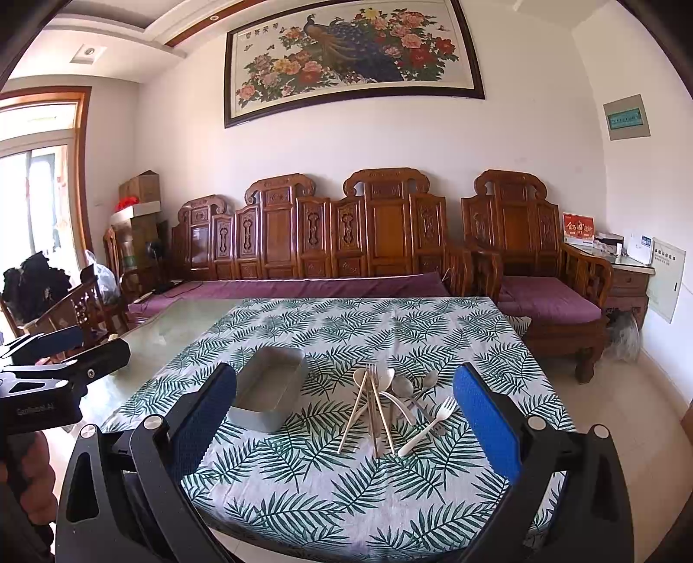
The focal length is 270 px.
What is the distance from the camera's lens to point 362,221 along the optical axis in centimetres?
156.1

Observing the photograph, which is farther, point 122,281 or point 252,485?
point 122,281

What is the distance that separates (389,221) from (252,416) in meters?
1.359

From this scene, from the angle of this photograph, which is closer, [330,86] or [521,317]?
[521,317]

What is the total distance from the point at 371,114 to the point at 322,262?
1.003 meters

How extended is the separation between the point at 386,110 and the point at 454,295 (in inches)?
46.59

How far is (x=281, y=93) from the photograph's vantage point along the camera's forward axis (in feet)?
4.648

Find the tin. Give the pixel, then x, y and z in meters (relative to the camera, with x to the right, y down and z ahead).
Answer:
[270, 394], at (-0.155, 0.213, 0.512)

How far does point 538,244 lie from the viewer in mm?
1320

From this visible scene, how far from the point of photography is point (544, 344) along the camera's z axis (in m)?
0.886

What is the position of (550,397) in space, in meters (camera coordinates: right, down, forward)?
(0.415, 0.213, 0.389)

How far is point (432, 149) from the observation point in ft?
4.584

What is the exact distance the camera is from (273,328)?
0.803 m

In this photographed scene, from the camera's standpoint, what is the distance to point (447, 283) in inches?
52.96

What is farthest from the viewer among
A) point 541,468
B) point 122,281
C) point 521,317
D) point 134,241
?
point 134,241

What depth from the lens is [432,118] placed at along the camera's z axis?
1325mm

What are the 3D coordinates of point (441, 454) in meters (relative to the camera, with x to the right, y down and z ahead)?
(0.150, 0.252, 0.342)

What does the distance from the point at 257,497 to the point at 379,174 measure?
1596mm
